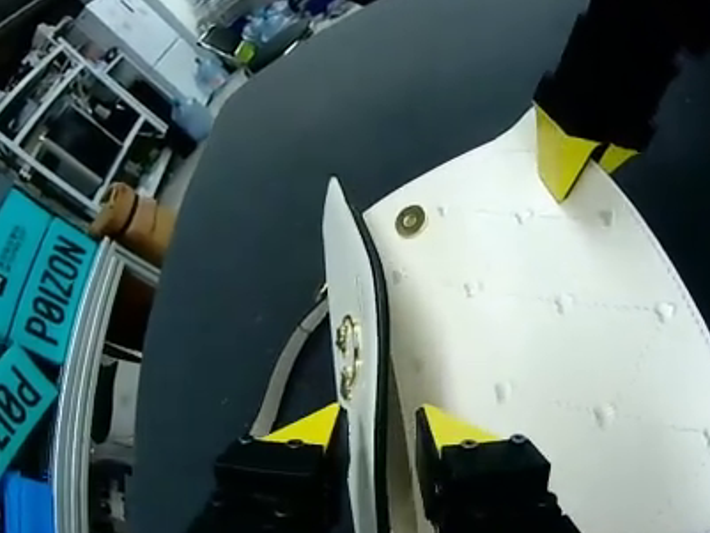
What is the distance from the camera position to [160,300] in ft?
1.360

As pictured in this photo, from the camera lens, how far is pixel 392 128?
31.1 cm

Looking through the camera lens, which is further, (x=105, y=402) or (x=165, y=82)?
(x=165, y=82)

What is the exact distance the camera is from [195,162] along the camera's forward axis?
3.176 metres

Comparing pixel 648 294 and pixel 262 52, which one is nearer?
pixel 648 294

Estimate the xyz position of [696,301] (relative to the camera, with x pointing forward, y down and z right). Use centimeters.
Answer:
(12.4, 1.6, 16.4)

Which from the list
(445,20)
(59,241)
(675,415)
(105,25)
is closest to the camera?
(675,415)

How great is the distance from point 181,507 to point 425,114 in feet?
1.297

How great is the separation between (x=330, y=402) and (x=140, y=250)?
91.6cm

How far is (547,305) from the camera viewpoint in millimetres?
130

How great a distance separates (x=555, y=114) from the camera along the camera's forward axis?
118 mm

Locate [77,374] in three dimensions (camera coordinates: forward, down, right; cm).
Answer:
(62.8, 22.7, -61.2)

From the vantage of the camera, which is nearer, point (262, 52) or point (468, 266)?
point (468, 266)

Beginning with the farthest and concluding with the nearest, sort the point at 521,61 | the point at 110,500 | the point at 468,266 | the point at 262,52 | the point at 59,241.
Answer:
the point at 262,52 → the point at 110,500 → the point at 59,241 → the point at 521,61 → the point at 468,266

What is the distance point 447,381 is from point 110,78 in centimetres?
412.7

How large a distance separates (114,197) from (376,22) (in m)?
0.788

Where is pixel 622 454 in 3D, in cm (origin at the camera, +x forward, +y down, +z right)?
(8.8, 6.1, 8.6)

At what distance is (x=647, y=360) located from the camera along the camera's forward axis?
96 mm

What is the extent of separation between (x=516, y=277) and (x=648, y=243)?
2.30 inches

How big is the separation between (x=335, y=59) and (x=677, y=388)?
524mm

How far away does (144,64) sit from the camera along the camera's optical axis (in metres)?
3.143

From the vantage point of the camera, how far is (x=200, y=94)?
3874 millimetres

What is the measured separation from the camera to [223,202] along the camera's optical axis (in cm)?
42.5
